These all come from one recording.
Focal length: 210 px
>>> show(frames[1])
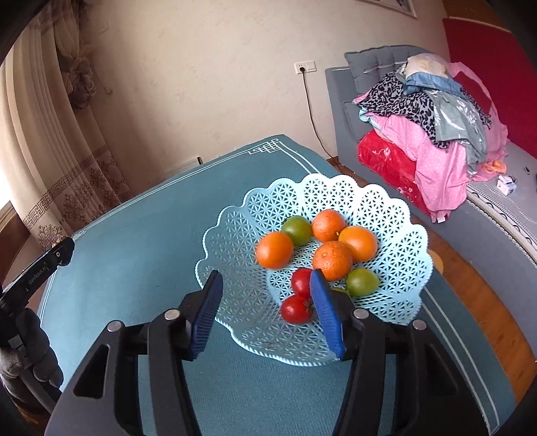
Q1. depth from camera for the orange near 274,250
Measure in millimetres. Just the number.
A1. 205

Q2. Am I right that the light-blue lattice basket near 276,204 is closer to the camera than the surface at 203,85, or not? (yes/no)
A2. Yes.

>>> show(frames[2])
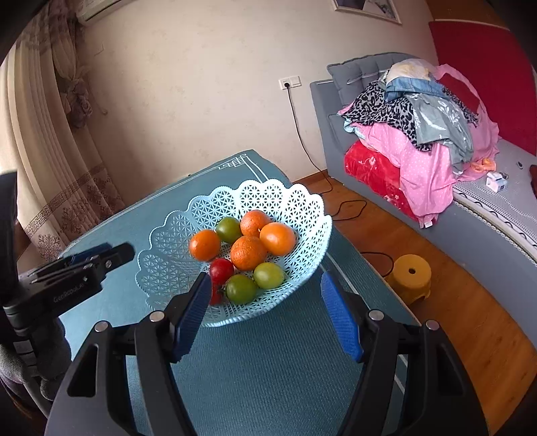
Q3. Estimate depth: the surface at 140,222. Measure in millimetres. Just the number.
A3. 426

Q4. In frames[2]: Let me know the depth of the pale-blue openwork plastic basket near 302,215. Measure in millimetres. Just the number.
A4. 240

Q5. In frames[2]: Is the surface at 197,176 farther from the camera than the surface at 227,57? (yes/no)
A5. No.

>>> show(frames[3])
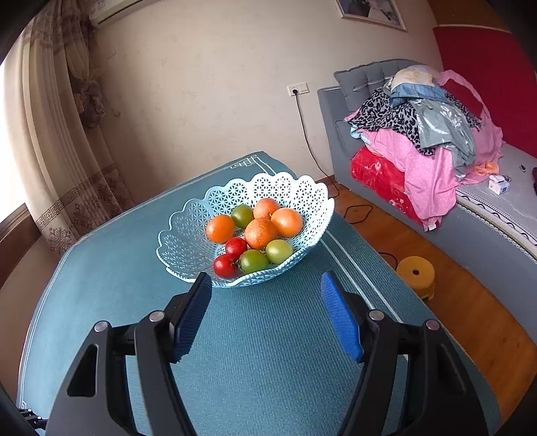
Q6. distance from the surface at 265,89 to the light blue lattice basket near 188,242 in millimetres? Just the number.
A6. 1487

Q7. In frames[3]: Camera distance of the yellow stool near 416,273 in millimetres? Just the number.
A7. 711

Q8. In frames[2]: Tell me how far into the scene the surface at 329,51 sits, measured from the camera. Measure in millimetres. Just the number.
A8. 1248

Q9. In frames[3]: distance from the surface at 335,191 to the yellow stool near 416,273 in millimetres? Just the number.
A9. 1099

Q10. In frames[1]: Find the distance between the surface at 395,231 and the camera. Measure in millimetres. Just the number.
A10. 185

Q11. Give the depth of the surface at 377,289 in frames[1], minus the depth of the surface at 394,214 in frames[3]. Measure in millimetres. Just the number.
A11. -1015

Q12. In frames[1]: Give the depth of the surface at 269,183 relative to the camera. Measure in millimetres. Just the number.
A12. 361

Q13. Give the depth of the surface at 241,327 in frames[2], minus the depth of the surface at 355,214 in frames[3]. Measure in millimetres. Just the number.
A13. -1195

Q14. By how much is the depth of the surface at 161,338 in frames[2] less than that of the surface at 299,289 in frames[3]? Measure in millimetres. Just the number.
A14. 135

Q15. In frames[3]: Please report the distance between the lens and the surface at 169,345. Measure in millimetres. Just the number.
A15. 61

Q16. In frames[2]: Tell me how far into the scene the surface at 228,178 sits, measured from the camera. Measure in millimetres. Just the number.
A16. 457

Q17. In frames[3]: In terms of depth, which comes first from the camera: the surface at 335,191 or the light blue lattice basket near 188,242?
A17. light blue lattice basket near 188,242

